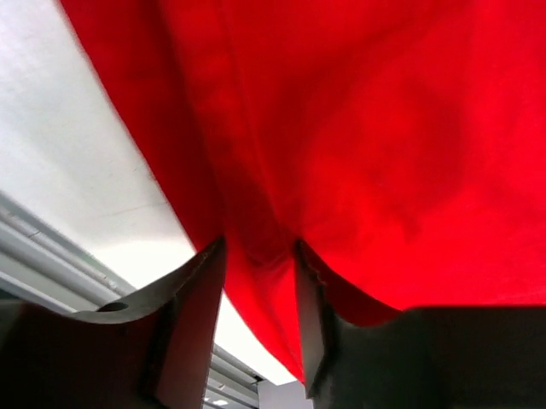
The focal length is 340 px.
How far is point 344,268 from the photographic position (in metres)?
0.166

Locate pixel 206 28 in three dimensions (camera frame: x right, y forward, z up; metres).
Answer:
(-0.018, 0.089, 0.049)

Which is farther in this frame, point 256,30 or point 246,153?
point 246,153

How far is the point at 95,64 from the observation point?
93 millimetres

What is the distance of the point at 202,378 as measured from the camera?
111 millimetres

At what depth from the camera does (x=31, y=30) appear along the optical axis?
0.086 m

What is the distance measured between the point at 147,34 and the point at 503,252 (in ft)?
0.604

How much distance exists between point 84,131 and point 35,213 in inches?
1.90

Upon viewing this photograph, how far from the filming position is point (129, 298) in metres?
0.083

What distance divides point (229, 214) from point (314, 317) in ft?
0.183

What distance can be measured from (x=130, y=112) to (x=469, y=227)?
150 millimetres

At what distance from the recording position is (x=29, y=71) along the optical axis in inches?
3.67

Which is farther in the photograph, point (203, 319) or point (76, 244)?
point (76, 244)

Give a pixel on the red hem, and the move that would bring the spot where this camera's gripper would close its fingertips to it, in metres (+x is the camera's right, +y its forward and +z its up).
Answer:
(358, 128), offset (0.036, -0.034, 0.045)

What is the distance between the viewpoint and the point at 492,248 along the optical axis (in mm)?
165

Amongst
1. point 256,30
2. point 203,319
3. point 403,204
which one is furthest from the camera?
point 403,204

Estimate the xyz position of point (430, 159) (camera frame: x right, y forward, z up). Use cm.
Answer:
(6.0, 12.7, 1.9)

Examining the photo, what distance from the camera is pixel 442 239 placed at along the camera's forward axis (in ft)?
0.519
